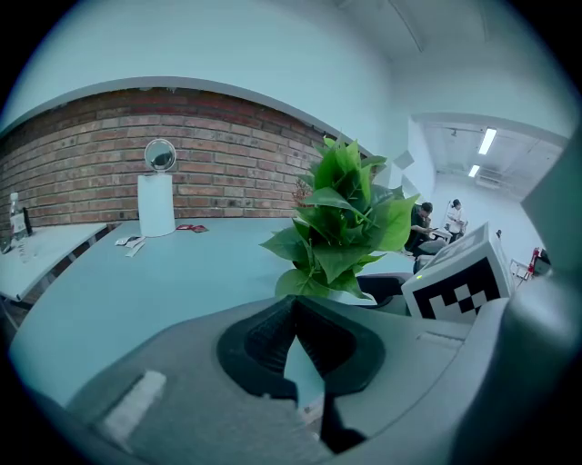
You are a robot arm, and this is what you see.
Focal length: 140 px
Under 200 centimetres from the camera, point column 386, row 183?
yes
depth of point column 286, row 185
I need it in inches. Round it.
34 inches
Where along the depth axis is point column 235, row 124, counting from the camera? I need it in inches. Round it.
23 inches
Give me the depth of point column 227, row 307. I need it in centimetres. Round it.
20 centimetres
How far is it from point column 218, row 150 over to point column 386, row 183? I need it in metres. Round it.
1.61 metres
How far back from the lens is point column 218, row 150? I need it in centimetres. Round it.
59 centimetres
